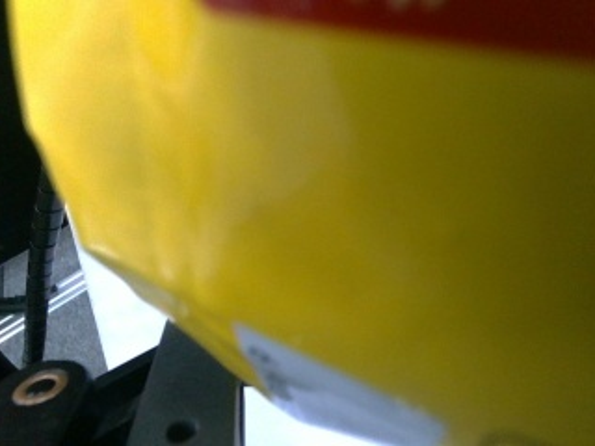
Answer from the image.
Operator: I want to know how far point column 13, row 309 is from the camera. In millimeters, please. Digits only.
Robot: 1175
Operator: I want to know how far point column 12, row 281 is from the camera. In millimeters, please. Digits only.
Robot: 1276
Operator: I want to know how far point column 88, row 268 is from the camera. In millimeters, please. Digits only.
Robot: 300
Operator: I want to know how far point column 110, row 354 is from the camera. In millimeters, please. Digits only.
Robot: 248
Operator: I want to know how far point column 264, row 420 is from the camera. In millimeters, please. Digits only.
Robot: 197
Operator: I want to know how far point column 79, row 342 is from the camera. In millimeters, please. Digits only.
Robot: 1094
